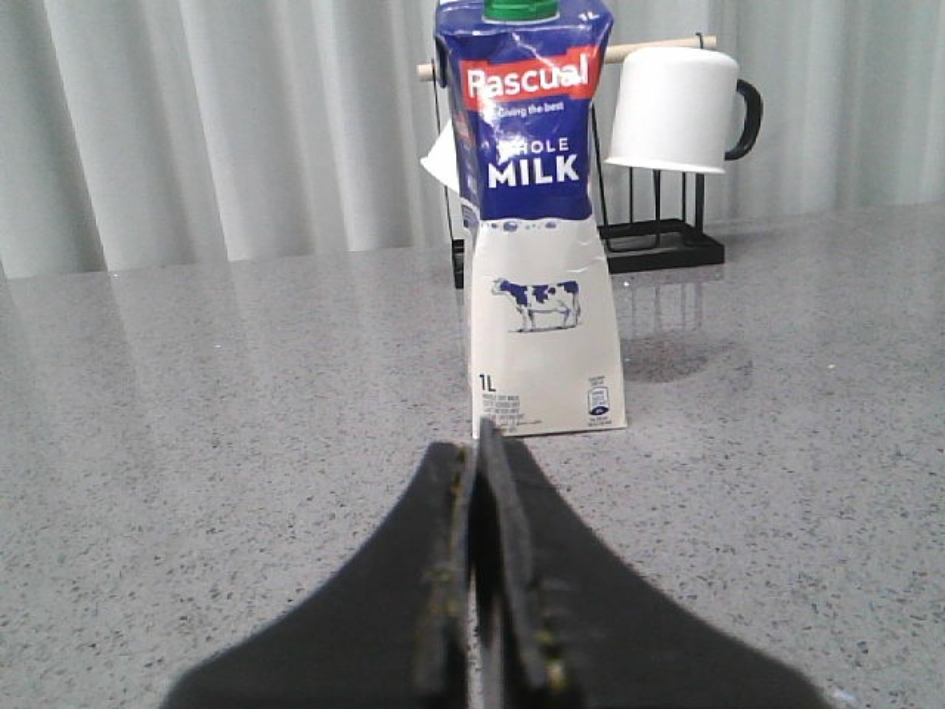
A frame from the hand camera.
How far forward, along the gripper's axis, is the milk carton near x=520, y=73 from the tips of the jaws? The forward offset of the milk carton from the gripper's fingertips along the approach axis is 210 millimetres.
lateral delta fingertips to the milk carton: Laterally, the milk carton lies away from the gripper tips by 22 millimetres to the right.
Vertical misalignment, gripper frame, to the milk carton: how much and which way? Measured in the wrist cam image, the milk carton's vertical distance from the end effector's aim line is 64 millimetres up.
